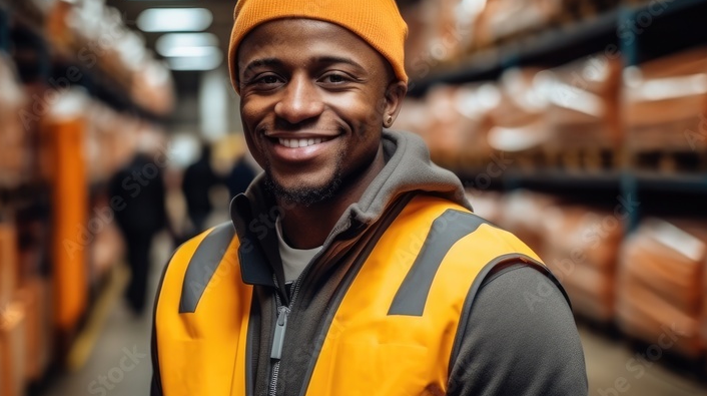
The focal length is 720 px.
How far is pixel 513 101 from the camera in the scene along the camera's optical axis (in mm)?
6949

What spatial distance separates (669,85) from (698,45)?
1.96 m

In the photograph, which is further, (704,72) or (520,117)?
(520,117)

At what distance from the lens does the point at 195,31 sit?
20.4 metres

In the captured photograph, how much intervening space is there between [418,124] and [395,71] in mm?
7659

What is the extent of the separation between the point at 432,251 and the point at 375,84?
45cm

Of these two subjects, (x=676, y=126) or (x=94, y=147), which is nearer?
(x=676, y=126)

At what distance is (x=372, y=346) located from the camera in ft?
4.89

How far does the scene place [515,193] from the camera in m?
7.73

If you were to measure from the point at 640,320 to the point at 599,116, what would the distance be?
5.23 feet

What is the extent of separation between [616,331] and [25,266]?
461 centimetres

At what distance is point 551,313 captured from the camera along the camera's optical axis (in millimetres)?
1471

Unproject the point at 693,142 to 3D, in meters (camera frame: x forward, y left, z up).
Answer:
(4.53, -2.12, 0.34)

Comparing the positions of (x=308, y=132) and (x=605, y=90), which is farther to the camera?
(x=605, y=90)

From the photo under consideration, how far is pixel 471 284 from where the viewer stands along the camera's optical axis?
1.47 m

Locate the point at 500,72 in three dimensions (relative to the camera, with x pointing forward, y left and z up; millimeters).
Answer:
(9535, -1938, 1656)

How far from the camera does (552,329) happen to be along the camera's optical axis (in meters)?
1.46

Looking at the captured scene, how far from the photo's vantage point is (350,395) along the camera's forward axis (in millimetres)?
1477

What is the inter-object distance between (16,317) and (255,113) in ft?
12.2

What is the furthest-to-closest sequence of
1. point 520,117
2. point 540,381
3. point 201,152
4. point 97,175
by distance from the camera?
point 201,152 → point 97,175 → point 520,117 → point 540,381

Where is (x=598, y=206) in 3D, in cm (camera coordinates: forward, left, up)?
(669, -226, -7)

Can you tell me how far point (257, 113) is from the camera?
5.70 feet

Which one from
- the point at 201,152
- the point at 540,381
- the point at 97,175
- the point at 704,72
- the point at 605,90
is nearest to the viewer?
the point at 540,381
